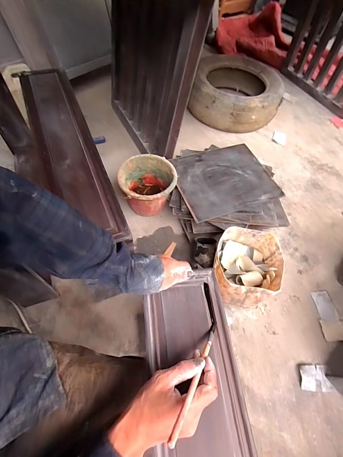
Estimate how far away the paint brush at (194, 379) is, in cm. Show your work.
Edges: (215, 325), (169, 448)
True span parallel to the image plane ≈ 19.1 cm
Apparent span = √((215 − 169)² + (448 − 325)²) = 131 px
Focal length ≈ 230 px
Depth = focal length × true span ÷ apparent span = 230 × 19.1 ÷ 131 = 33.5 cm
